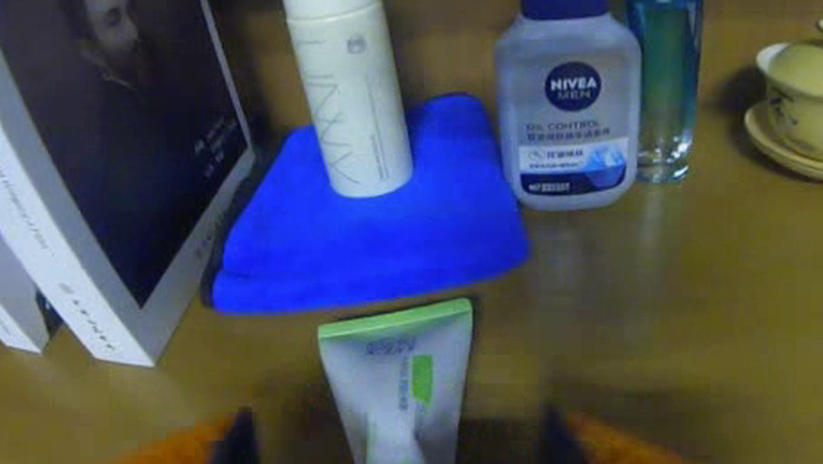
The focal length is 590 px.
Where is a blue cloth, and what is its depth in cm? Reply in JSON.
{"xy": [328, 251], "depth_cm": 23.6}
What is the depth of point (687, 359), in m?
0.18
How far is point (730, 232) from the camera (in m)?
0.23
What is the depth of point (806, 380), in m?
0.16
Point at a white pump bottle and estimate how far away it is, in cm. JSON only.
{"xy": [335, 13], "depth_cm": 22.8}
